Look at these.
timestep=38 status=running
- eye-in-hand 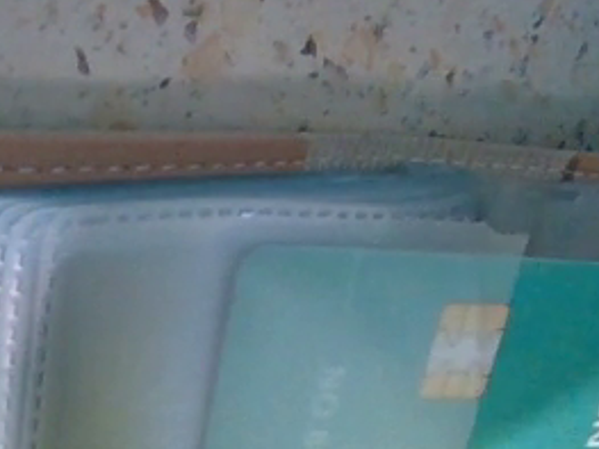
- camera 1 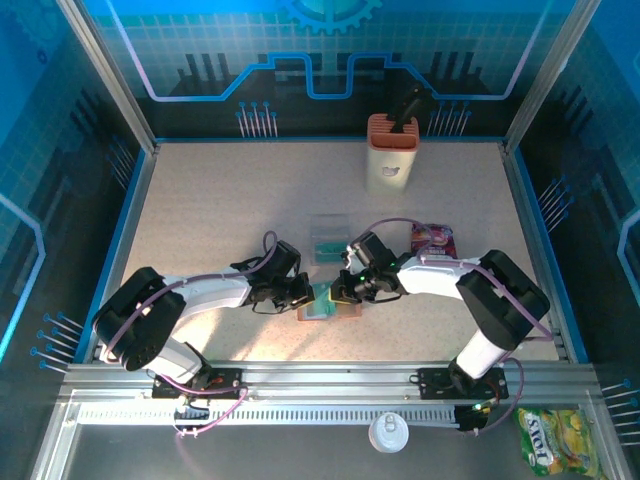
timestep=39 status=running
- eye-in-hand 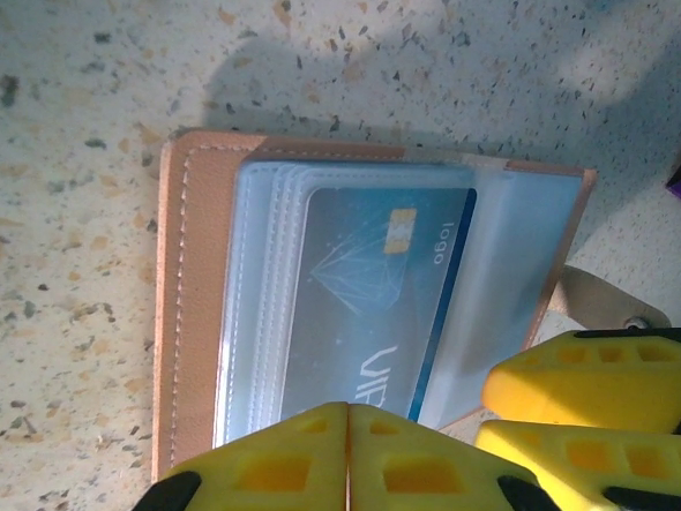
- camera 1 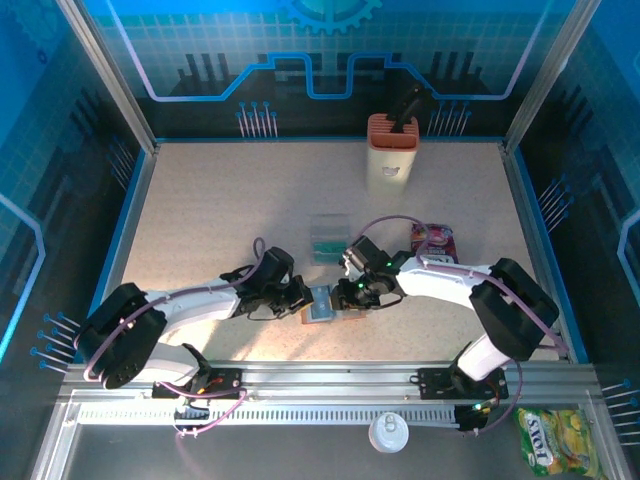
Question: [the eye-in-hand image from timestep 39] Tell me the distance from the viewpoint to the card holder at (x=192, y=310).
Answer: Its depth is about 8.7 cm.

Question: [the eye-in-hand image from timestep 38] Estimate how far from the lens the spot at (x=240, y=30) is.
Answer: About 9.0 cm from the camera.

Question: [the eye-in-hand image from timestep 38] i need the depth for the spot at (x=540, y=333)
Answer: The depth is 10.1 cm.

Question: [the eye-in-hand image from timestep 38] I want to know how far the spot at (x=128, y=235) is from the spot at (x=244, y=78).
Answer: My estimate is 2.7 cm.

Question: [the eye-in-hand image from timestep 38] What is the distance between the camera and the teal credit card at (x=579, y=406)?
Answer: Looks like 10.7 cm.

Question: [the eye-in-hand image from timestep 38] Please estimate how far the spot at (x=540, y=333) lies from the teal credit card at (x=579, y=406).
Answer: Around 1.2 cm, point to point.

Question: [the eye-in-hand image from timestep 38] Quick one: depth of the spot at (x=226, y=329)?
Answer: I'd estimate 8.2 cm.

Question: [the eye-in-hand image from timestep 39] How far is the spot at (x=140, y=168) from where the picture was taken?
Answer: About 7.8 cm.

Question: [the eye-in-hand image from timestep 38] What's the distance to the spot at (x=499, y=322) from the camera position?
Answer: Estimated at 9.8 cm.

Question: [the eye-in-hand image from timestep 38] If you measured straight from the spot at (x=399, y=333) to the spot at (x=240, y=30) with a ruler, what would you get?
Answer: The distance is about 3.5 cm.

